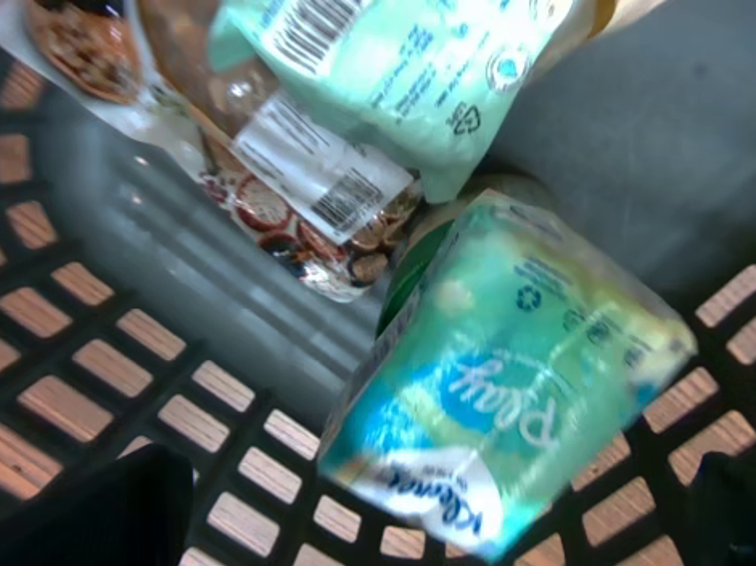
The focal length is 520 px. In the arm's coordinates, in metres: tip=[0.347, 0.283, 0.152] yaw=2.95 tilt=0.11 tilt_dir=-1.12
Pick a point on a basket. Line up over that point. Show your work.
Basket: at (73, 375)
Where the gripper would land: (436, 422)
Error right in the image ≈ -0.129 m
Error up in the image ≈ -0.028 m, after correcting for the viewing angle (in raw pixels, the point is above the landing spot)
Image right, in the arm's axes = (cos(yaw), sin(yaw)) = (cos(2.95), sin(2.95)) = (-0.982, 0.190)
Image up, in the arm's axes = (-sin(yaw), cos(yaw)) = (-0.190, -0.982)
Move = error right × image right + error up × image up = -0.129 × (-0.982, 0.190) + (-0.028) × (-0.190, -0.982) = (0.132, 0.003) m
New position = tip + move = (0.347, 0.283) + (0.132, 0.003) = (0.479, 0.286) m
Distance to move = √(0.132² + 0.003²) = 0.132 m
Lined up before moving (within 0.02 m)? 0.132 ≥ 0.02, so no
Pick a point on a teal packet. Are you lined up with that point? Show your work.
Teal packet: at (531, 348)
Where the gripper would land: (436, 422)
Error right in the image ≈ 0.019 m
Error up in the image ≈ 0.019 m
Image right, in the arm's axes = (cos(yaw), sin(yaw)) = (cos(2.95), sin(2.95)) = (-0.982, 0.190)
Image up, in the arm's axes = (-sin(yaw), cos(yaw)) = (-0.190, -0.982)
Move = error right × image right + error up × image up = 0.019 × (-0.982, 0.190) + 0.019 × (-0.190, -0.982) = (-0.022, -0.015) m
New position = tip + move = (0.347, 0.283) + (-0.022, -0.015) = (0.325, 0.268) m
Distance to move = √((-0.022)² + (-0.015)²) = 0.027 m
Lined up (within 0.02 m)? 0.027 ≥ 0.02, so no
